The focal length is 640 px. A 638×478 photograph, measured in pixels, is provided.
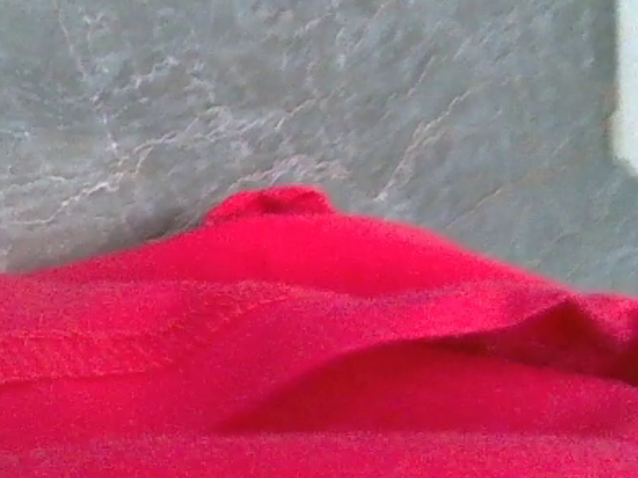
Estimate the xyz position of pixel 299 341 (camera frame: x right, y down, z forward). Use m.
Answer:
(-0.004, 0.019, 0.119)

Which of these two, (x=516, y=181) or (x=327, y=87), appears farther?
(x=516, y=181)

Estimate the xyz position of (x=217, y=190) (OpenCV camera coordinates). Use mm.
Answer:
(-25, -12, 159)

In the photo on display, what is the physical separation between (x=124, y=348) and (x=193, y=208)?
0.049 metres

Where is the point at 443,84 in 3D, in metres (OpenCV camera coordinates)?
(0.040, -0.051, 0.222)

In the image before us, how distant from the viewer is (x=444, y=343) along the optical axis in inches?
5.22

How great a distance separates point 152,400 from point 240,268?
0.123 ft

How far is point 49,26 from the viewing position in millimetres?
133

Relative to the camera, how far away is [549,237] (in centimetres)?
26.3

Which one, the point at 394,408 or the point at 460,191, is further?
the point at 460,191

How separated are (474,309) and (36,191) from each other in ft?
0.302

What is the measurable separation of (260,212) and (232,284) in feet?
0.129

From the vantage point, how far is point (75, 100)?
135 millimetres

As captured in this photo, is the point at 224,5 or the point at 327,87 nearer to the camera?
the point at 224,5

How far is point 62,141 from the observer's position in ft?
0.435

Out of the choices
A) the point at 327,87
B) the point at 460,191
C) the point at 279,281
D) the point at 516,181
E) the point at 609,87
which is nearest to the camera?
the point at 279,281

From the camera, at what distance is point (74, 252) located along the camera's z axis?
5.23 inches

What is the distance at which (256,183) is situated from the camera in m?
0.167

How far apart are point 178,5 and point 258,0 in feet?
0.082

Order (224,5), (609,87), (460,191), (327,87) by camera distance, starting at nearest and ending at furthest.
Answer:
(224,5), (327,87), (460,191), (609,87)

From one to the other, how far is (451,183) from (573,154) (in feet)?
0.271

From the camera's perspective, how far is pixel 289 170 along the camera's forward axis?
17.5 centimetres

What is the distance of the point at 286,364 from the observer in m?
0.117
